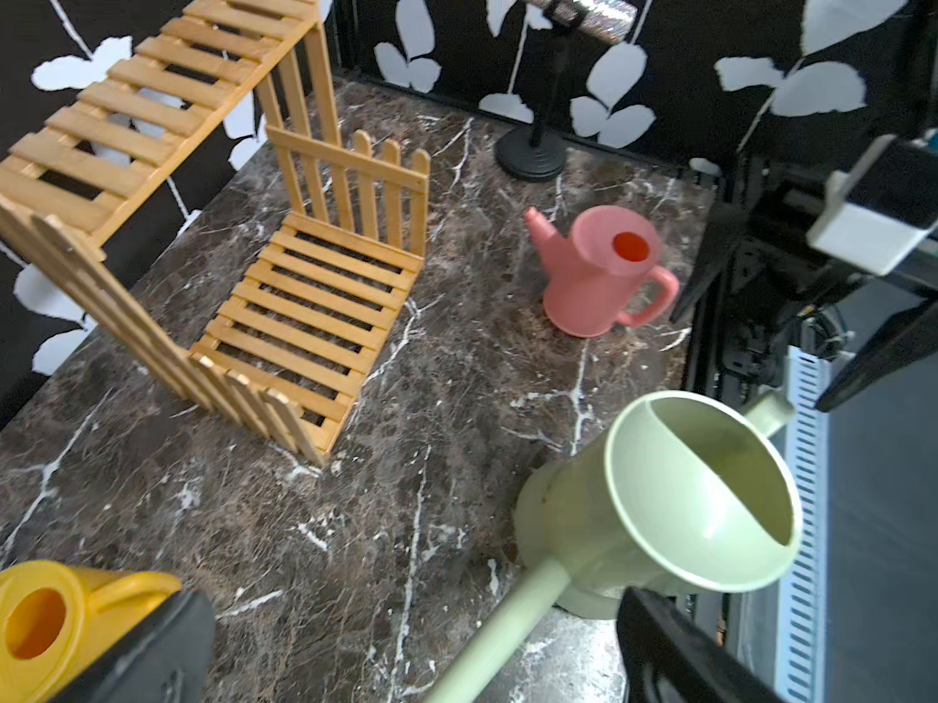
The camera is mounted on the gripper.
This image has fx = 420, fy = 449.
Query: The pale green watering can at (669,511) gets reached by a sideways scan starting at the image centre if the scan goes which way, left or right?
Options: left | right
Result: right
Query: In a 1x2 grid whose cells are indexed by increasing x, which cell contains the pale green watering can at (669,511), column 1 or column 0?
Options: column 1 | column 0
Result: column 1
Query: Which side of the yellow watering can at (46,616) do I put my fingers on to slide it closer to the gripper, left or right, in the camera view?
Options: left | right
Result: left
